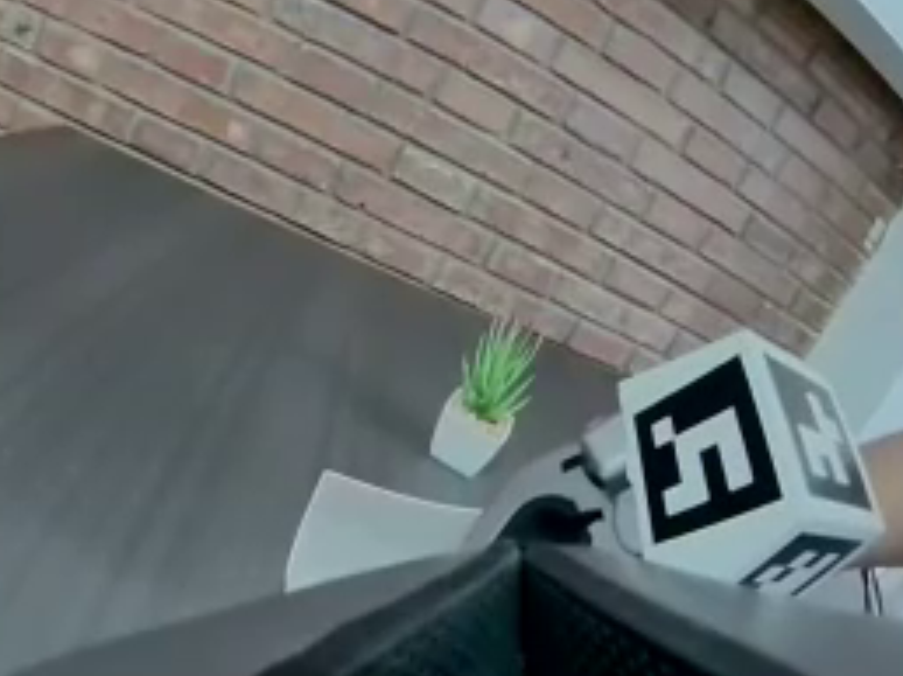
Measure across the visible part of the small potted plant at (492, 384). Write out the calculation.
Actual size ≈ 11.9 cm
Endpoints: (451, 468), (520, 330)
Size in the image = √((520 − 451)² + (468 − 330)²) = 154 px
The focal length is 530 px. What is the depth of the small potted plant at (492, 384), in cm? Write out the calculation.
Depth = focal length × actual size ÷ size in the image = 530 × 11.9 ÷ 154 = 41.0 cm
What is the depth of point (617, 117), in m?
0.734
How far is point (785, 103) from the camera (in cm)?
76.7
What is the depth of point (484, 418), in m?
0.395
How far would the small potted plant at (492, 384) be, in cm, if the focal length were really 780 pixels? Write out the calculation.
Depth = focal length × actual size ÷ size in the image = 780 × 11.9 ÷ 154 = 60.3 cm
